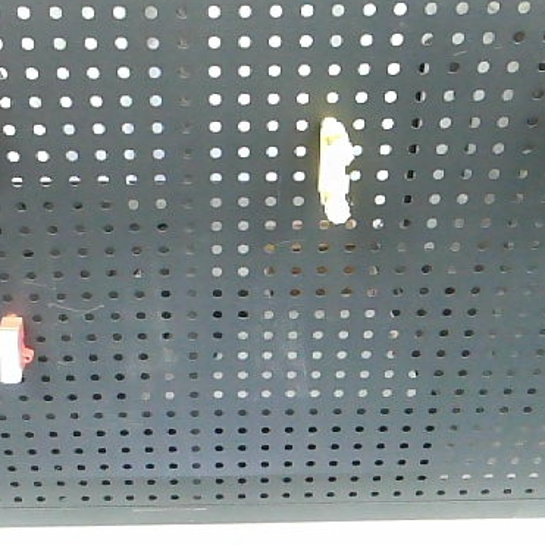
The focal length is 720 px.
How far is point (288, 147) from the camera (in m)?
0.402
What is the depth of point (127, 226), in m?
0.420
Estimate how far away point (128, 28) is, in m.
0.367
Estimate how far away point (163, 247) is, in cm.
42.8
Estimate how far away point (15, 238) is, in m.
0.419
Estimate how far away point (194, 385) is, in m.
0.474
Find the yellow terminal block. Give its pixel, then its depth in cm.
(334, 181), 36.7 cm
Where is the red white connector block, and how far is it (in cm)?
(13, 353), 43.7 cm
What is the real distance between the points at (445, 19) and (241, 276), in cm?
18.6
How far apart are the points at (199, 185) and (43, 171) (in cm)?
8.7
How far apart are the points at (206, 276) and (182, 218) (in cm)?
4.2
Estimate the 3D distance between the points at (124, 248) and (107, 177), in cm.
4.8
